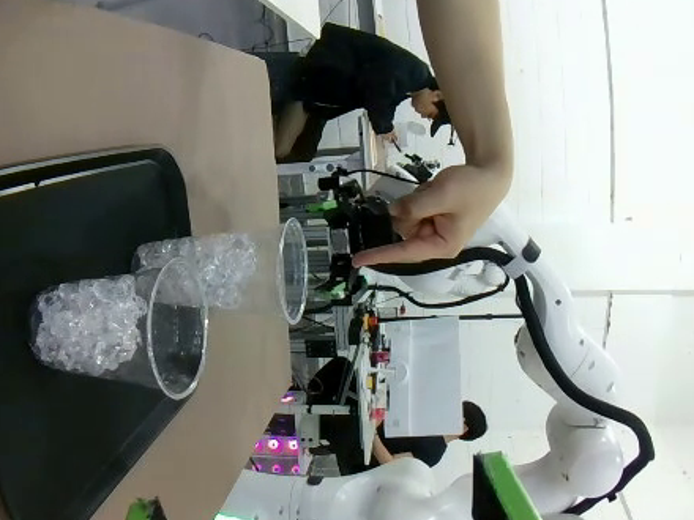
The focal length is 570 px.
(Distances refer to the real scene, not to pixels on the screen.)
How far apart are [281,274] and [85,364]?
18.3 cm

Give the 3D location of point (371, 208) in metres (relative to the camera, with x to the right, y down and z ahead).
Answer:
(0.030, -0.064, 0.699)

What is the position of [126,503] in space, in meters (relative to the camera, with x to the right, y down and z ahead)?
(-0.205, 0.223, 0.466)

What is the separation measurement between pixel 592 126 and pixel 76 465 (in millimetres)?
3938

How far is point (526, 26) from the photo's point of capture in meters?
3.619

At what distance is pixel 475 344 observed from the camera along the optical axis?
4.177 metres

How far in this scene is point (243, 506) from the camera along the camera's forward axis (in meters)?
0.907

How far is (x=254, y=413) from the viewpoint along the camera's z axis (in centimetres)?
84.2

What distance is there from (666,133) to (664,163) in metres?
0.213

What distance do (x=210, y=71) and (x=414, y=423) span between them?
224.9 cm

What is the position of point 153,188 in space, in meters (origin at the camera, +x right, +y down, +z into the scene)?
(-0.188, -0.074, 0.535)

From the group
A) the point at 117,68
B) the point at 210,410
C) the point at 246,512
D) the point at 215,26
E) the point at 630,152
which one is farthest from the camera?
the point at 630,152

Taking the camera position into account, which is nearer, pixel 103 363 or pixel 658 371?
pixel 103 363

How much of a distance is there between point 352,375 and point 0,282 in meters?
2.512

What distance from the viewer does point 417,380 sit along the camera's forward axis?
2756mm

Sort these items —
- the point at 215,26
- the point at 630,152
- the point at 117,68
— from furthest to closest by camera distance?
the point at 630,152 → the point at 215,26 → the point at 117,68

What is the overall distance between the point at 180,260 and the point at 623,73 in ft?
12.842

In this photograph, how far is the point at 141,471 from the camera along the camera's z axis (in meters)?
0.498

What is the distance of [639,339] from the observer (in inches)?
151.55

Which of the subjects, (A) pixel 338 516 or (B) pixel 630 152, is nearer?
(A) pixel 338 516

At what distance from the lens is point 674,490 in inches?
127.27

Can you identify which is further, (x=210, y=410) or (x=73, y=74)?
(x=210, y=410)

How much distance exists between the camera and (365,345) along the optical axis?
2777 mm
